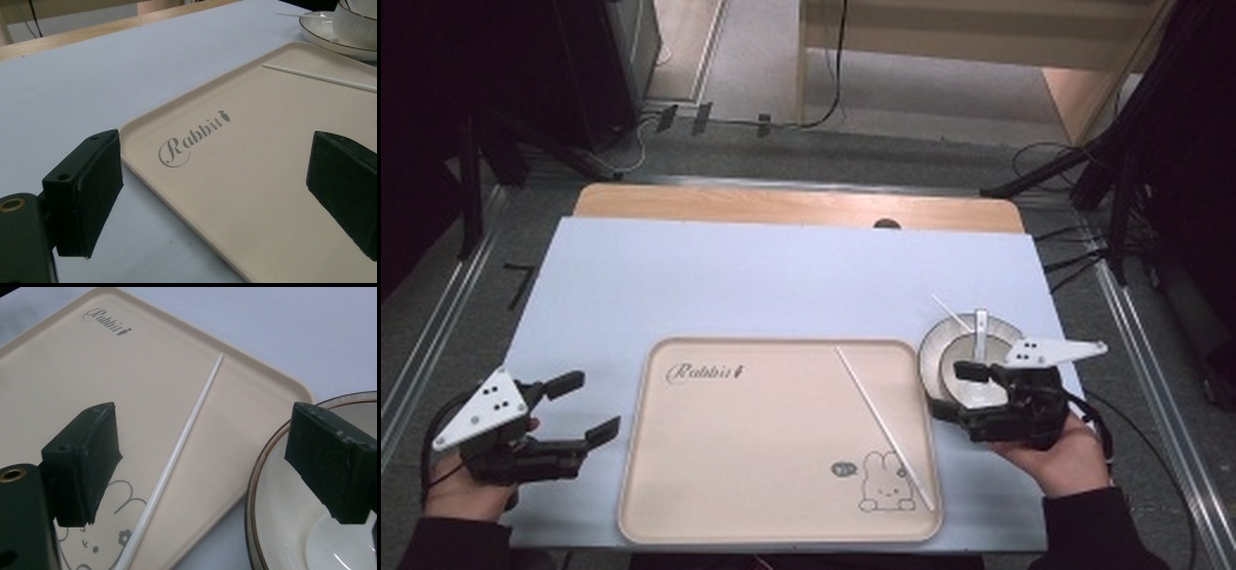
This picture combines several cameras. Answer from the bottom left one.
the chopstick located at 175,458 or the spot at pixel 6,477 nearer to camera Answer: The spot at pixel 6,477 is nearer the lens.
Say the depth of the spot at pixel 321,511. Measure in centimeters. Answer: Approximately 14.2 centimeters.
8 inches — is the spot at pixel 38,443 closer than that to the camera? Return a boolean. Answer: false
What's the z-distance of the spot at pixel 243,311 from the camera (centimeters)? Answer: Its depth is about 31.1 centimeters.
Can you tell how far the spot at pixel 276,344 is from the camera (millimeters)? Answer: It's 265 millimeters away.
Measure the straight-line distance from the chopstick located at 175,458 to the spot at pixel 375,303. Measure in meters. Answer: They're about 0.266 meters apart.
